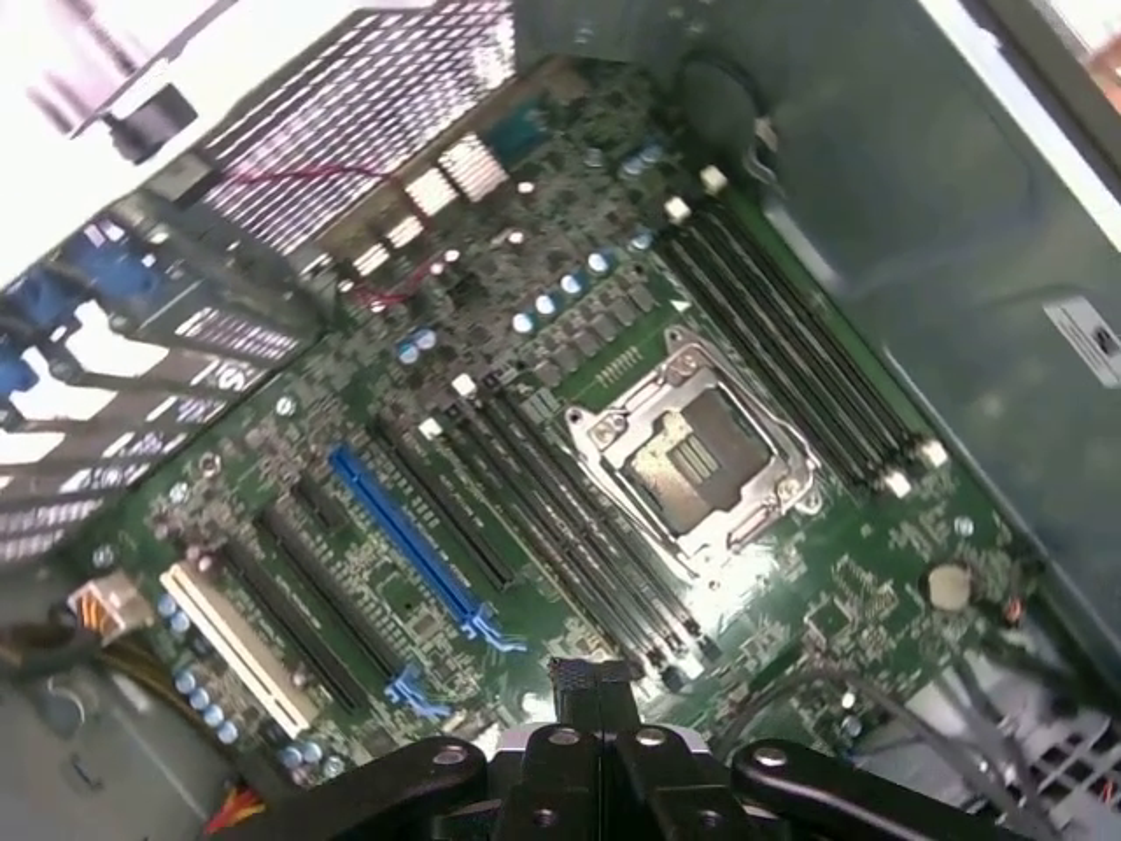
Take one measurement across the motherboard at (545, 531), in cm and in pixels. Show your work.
Actual span ≈ 31.3 cm
Opposite edges: (269, 757), (829, 301)
Apparent span = √((829 - 269)² + (757 - 301)²) = 722 px
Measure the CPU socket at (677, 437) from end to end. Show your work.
Actual span ≈ 8.3 cm
Opposite edges: (631, 389), (764, 526)
Apparent span = √((764 - 631)² + (526 - 389)²) = 191 px
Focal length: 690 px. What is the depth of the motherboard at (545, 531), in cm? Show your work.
Distance from the camera = focal length × actual span / apparent span = 690 × 31.3 / 722 = 29.9 cm
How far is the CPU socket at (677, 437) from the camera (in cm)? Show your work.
Distance from the camera = focal length × actual span / apparent span = 690 × 8.3 / 191 = 30.0 cm
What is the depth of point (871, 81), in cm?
20.2
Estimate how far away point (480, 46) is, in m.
0.230
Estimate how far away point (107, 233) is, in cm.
17.1
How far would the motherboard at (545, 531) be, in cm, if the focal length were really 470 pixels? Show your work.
Distance from the camera = focal length × actual span / apparent span = 470 × 31.3 / 722 = 20.4 cm
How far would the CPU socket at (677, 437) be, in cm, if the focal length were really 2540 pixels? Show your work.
Distance from the camera = focal length × actual span / apparent span = 2540 × 8.3 / 191 = 110.4 cm
